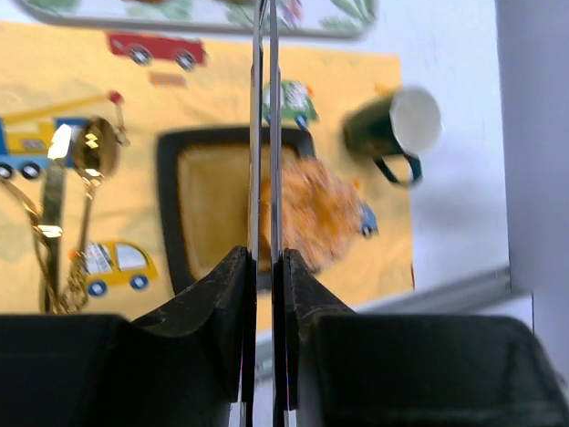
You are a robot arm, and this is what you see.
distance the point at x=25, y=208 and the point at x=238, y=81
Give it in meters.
0.268 meters.
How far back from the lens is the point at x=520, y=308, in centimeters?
70.6 centimeters.
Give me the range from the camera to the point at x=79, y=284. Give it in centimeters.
36.9 centimeters.
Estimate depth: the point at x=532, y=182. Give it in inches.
26.4 inches.
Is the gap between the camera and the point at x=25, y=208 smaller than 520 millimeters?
Yes.
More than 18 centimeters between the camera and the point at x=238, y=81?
Yes.
